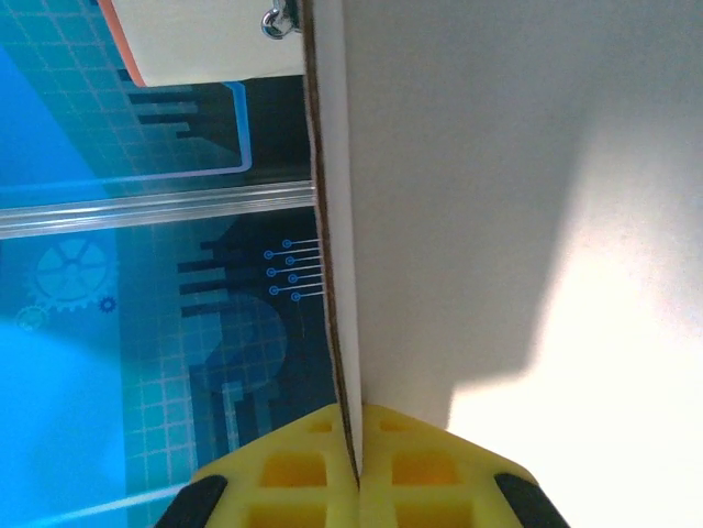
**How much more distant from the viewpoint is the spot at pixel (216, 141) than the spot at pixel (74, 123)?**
About 10 centimeters

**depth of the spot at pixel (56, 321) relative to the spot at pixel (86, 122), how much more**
About 13 centimeters

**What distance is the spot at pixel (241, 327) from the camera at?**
About 79 centimeters

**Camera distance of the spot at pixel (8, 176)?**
About 68 centimeters

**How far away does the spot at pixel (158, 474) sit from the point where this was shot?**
About 69 centimeters

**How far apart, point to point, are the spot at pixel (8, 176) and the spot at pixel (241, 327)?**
About 44 centimeters

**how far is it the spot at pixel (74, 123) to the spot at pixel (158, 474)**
About 55 centimeters

